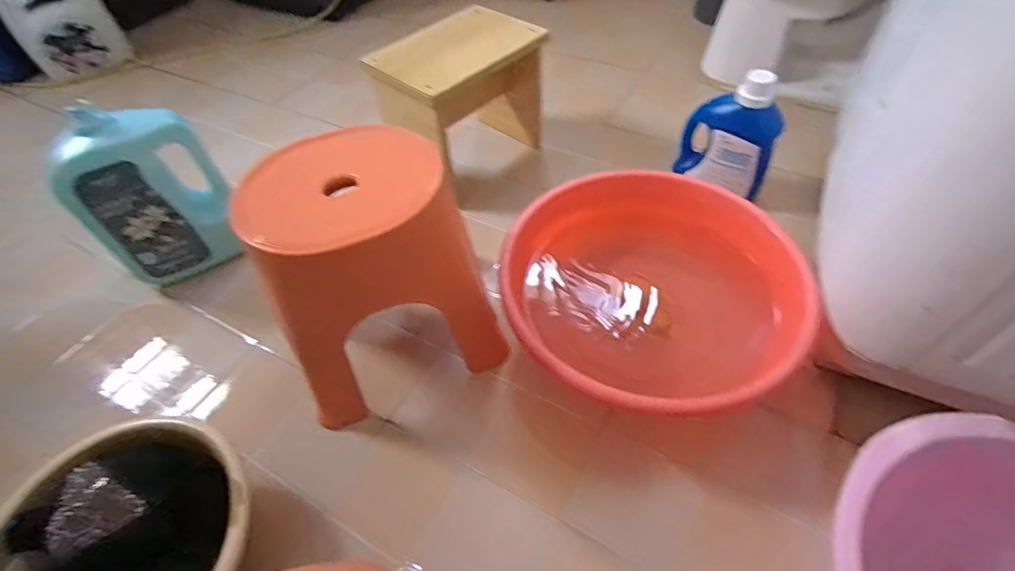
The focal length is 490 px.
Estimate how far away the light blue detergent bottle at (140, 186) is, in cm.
87.2
